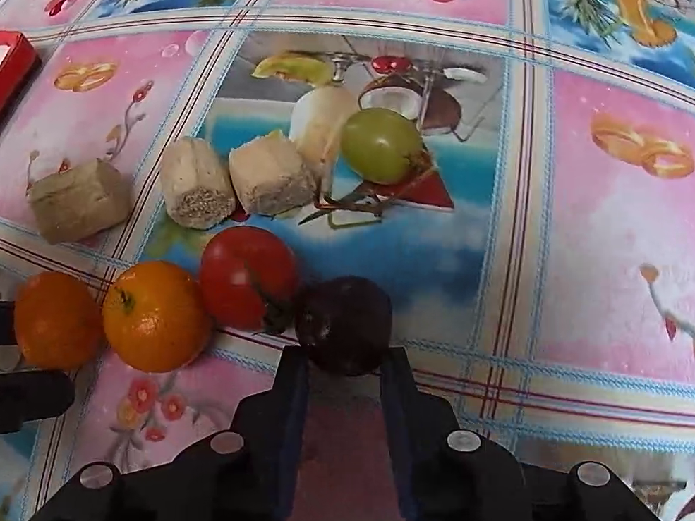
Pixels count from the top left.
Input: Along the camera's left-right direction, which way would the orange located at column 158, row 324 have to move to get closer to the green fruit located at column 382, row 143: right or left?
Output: right
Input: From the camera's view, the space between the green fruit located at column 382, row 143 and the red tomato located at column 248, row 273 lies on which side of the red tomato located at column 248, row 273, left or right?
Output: right
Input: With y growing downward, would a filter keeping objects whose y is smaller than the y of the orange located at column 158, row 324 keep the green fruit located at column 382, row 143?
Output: yes
